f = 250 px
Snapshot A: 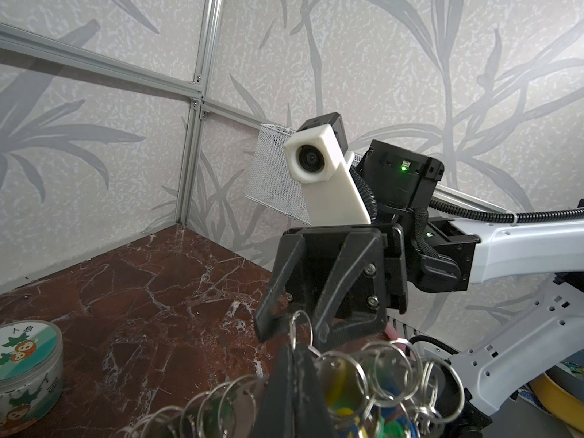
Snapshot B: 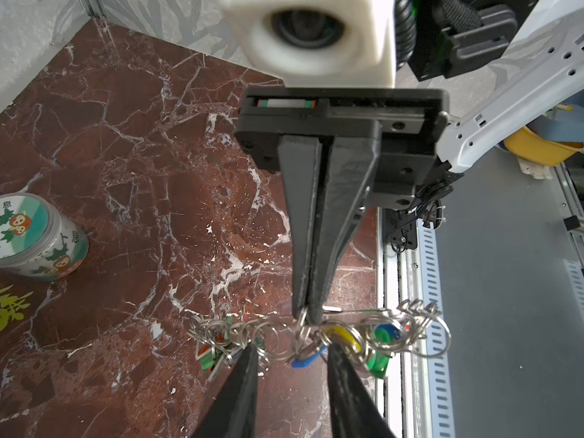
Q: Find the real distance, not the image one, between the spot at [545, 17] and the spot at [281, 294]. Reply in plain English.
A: Straight-line distance, the spot at [545, 17] to the spot at [281, 294]: 392 mm.
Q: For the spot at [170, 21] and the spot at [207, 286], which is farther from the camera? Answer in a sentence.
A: From the camera's viewpoint, the farther of the spot at [170, 21] and the spot at [207, 286] is the spot at [170, 21].
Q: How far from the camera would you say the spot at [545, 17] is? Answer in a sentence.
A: The spot at [545, 17] has a depth from the camera of 171 mm.
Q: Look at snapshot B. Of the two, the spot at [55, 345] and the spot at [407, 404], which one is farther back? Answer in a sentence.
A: In terms of distance to the camera, between the spot at [55, 345] and the spot at [407, 404] the larger belongs to the spot at [407, 404].
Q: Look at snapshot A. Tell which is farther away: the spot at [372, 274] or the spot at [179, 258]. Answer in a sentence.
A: Of the spot at [372, 274] and the spot at [179, 258], the one with the larger depth is the spot at [179, 258].
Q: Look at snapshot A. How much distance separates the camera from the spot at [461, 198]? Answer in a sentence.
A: The camera is separated from the spot at [461, 198] by 571 mm.
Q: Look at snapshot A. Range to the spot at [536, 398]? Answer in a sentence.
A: The depth of the spot at [536, 398] is 589 mm.
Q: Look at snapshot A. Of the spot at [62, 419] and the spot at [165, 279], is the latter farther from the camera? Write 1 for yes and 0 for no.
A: 1
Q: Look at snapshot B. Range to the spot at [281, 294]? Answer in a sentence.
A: The camera sees the spot at [281, 294] at a depth of 404 mm.
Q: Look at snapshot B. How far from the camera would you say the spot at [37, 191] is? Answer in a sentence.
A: The camera is separated from the spot at [37, 191] by 389 mm.
